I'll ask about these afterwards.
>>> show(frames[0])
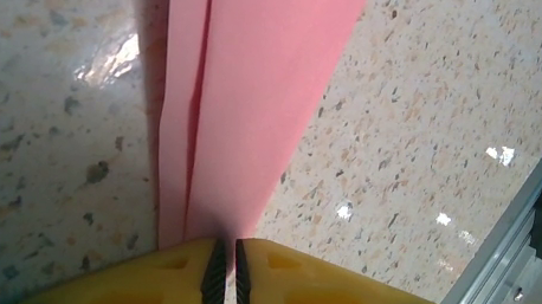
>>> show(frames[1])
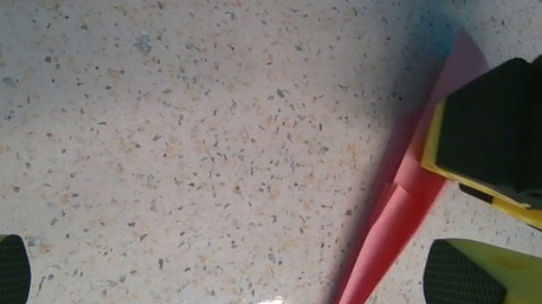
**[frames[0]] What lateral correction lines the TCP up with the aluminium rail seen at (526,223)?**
right by 18.8 cm

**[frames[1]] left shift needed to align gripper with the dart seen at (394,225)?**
no

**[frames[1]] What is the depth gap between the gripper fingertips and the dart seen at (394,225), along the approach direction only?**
12.3 cm

